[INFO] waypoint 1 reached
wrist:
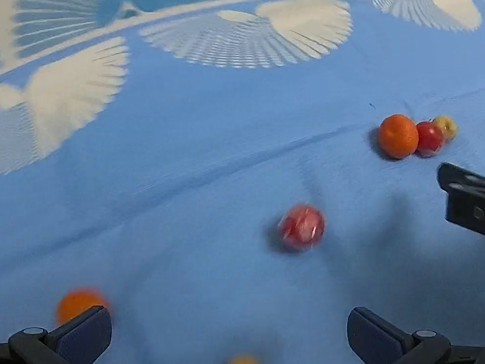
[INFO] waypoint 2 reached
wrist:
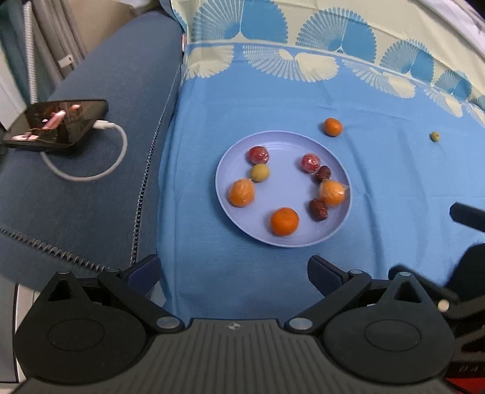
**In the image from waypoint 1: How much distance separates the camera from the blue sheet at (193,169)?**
Approximately 29.4 centimeters.

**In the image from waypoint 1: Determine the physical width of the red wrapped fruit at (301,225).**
About 2.8 centimeters, judging by the image.

